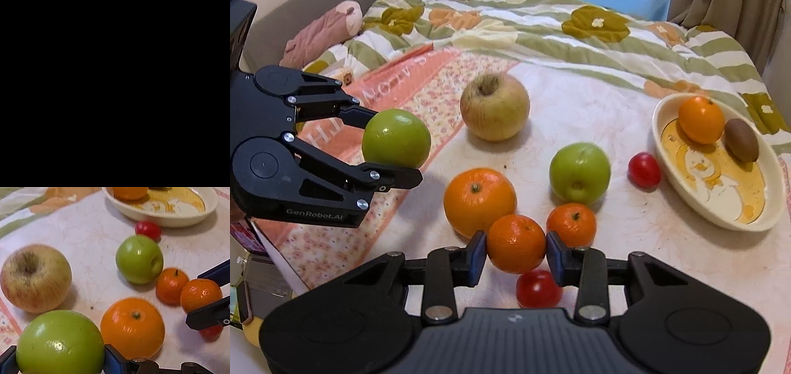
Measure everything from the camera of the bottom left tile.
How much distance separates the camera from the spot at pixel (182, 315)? Roughly 248 millimeters.
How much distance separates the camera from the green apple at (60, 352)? Roughly 116 millimeters.
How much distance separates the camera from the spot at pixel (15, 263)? Roughly 214 millimeters.
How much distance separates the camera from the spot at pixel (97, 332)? Roughly 137 millimeters.
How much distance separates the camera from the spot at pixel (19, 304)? Roughly 211 millimeters.
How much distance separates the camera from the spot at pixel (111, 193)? Roughly 384 millimeters.
